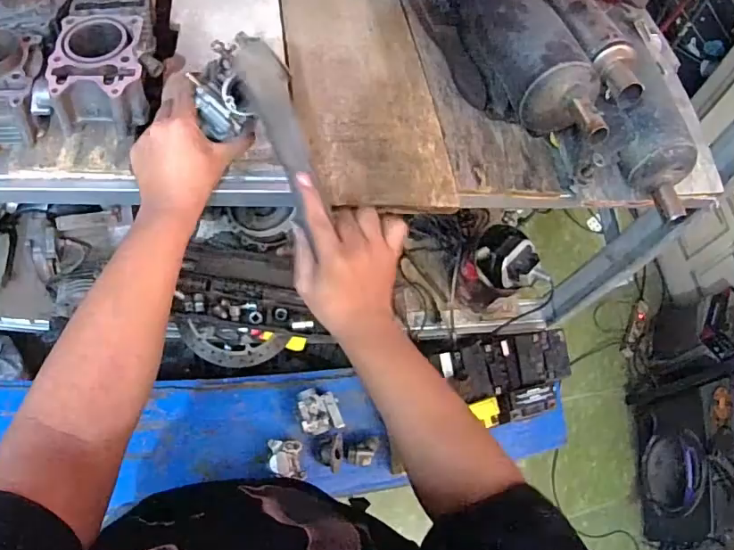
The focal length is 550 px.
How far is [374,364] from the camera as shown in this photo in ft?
1.68

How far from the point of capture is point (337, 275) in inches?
19.81

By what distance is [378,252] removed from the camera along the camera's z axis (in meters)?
0.52

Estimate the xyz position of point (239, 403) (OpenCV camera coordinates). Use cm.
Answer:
(-23.1, 24.7, 100.9)

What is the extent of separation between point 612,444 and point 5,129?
5.934 feet

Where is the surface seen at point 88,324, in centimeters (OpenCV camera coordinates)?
(-21.3, 4.3, 39.0)

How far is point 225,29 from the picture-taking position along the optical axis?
2.052 ft

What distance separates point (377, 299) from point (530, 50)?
1.035 ft

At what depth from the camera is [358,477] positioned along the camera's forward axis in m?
1.00

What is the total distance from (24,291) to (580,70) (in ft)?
3.45

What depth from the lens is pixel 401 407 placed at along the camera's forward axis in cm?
49.1

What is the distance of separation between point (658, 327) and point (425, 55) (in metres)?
1.56

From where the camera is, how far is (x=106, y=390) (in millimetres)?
367

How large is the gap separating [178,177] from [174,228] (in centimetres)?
4.8

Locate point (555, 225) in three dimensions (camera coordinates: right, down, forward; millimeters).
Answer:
(673, -151, 1860)

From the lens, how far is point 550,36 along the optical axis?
0.55 meters

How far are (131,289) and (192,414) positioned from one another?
63.6 centimetres

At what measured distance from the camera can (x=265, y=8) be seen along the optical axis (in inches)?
26.02
